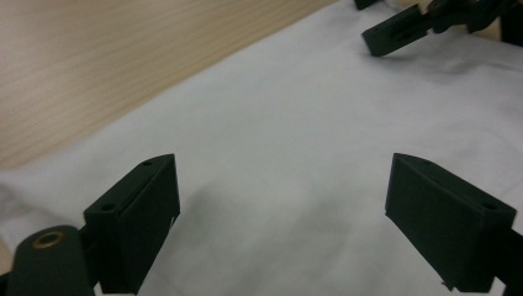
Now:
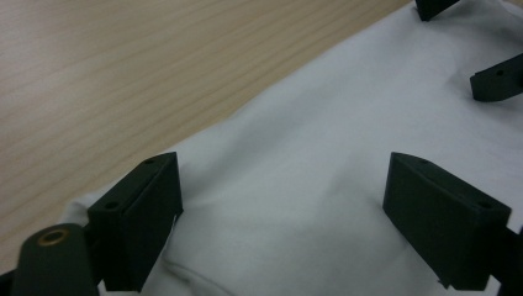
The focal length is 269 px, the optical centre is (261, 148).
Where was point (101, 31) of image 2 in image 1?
[84, 37]
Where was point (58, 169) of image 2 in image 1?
[46, 130]
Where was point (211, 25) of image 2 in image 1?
[172, 29]
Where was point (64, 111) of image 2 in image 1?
[52, 93]
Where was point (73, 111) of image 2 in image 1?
[59, 93]
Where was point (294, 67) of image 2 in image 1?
[234, 57]
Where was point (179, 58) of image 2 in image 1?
[143, 54]
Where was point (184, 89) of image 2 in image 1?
[144, 76]
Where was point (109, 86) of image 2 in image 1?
[87, 76]
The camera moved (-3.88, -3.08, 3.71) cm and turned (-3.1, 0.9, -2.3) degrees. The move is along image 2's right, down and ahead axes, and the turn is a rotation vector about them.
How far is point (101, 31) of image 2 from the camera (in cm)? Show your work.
In image 1: (84, 37)
Lens distortion: small
Without the rotation = (84, 37) rotated by (3.1, -0.9, 2.3) degrees = (78, 11)
Parallax in x = 78 - 101 = -23 px
Pixels from centre = 78 - 261 = -183 px
Depth = (focal length * move right - pixels from centre * move ahead) / parallax = (269 * (-3.88) - (-183) * 3.71) / (-23) = (-1043.72 - (-678.93)) / (-23) = -364.79 / (-23) = 15.9 cm
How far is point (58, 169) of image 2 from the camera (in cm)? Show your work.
In image 1: (46, 130)
Lens distortion: small
Without the rotation = (46, 130) rotated by (3.1, -0.9, 2.3) degrees = (39, 106)
Parallax in y = 106 - 169 = -63 px
Pixels from centre = 106 - 148 = -42 px
Depth = (focal length * move down - pixels from centre * move ahead) / parallax = (269 * (-3.08) - (-42) * 3.71) / (-63) = (-828.52 - (-155.82)) / (-63) = -672.7 / (-63) = 10.7 cm
